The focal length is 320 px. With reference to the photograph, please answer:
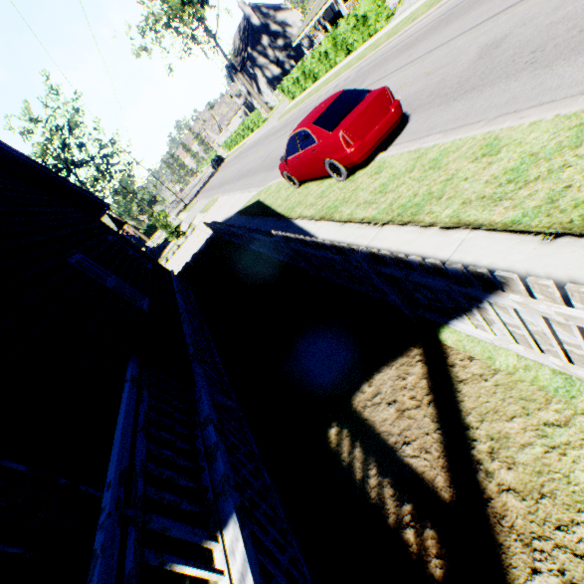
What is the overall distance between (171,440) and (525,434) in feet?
10.5

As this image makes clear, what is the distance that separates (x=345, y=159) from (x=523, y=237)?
494cm

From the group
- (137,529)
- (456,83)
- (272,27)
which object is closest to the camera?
(137,529)

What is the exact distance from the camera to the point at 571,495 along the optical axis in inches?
83.0

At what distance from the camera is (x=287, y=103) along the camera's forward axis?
35731 millimetres

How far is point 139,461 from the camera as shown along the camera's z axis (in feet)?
8.55

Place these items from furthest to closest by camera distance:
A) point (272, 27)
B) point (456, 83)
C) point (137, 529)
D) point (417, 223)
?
point (272, 27) → point (456, 83) → point (417, 223) → point (137, 529)

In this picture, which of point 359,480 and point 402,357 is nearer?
point 359,480

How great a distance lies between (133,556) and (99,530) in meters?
0.27

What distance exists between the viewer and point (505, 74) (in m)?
6.16

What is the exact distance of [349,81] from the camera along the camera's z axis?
17.2 m

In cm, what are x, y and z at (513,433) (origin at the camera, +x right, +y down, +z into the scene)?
(178, 113, 255)

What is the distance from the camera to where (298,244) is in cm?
518

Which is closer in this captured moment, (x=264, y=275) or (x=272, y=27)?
(x=264, y=275)

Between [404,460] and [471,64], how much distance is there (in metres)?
8.75

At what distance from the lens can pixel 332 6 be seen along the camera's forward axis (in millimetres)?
41082

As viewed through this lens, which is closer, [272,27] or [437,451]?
[437,451]

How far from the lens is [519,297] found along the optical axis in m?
2.03

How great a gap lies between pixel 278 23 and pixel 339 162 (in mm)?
56941

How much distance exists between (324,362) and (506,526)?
273cm

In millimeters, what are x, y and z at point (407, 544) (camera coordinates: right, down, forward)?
(946, 2072, 2562)

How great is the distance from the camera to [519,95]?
543cm

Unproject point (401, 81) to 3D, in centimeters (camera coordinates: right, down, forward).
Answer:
(354, -683, 1058)
